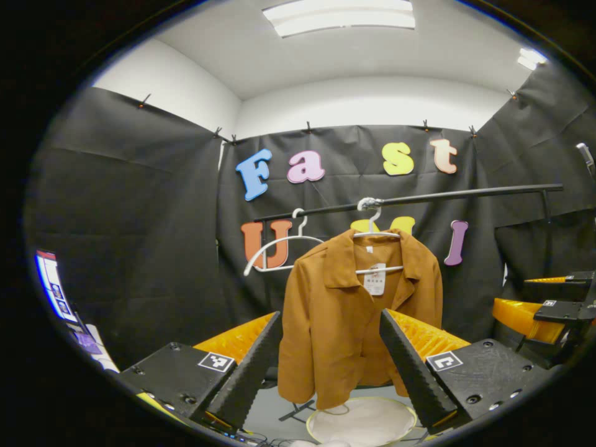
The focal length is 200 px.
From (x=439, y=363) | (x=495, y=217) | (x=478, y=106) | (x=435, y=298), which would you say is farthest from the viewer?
(x=478, y=106)

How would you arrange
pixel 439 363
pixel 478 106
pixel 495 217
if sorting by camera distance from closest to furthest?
1. pixel 439 363
2. pixel 495 217
3. pixel 478 106

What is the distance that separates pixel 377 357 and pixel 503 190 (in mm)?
495

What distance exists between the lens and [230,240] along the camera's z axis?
1.095 metres

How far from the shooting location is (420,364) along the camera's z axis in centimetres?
5.8

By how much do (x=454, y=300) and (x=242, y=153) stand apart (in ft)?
5.279

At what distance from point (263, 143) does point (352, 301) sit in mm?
1132

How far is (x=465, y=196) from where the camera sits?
27.2 cm

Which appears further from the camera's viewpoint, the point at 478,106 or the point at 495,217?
the point at 478,106

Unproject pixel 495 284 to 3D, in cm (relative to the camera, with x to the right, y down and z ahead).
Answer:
(102.2, 38.0, 61.9)

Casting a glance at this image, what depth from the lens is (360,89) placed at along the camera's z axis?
1.423 meters

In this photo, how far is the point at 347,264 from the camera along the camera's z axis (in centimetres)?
38.3

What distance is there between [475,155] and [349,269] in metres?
1.116

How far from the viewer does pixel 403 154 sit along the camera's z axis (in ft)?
2.998

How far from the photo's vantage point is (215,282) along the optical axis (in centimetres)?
100.3

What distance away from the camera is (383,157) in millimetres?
955

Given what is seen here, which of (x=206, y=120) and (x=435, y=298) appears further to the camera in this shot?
(x=206, y=120)

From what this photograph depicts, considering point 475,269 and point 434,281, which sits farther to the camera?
point 475,269

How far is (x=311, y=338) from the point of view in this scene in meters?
0.348

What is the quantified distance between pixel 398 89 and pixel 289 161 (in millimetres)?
1406

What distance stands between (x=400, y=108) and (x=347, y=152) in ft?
2.951

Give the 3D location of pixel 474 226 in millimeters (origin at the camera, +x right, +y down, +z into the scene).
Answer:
(898, 15, 742)

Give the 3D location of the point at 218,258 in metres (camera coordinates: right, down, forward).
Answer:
(-0.471, 0.224, 1.095)
